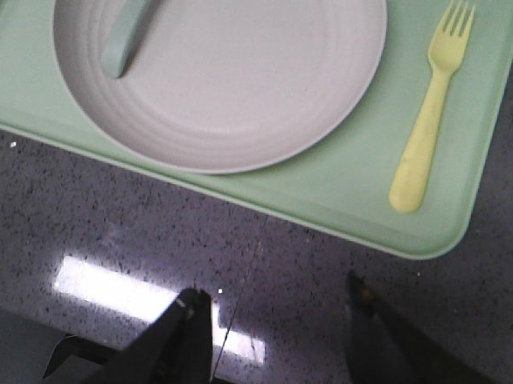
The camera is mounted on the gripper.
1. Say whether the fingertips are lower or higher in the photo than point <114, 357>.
Higher.
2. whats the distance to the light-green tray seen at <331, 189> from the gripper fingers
About 19.0 centimeters.
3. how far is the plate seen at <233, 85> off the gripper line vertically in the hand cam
3.9 centimeters up.
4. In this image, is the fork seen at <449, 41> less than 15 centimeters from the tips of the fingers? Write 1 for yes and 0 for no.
0
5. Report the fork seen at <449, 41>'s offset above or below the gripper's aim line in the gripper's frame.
6.8 centimeters up.
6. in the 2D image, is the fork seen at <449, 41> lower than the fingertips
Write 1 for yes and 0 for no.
0.
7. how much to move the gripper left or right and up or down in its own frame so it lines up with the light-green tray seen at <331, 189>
4.0 centimeters right / 2.7 centimeters down.
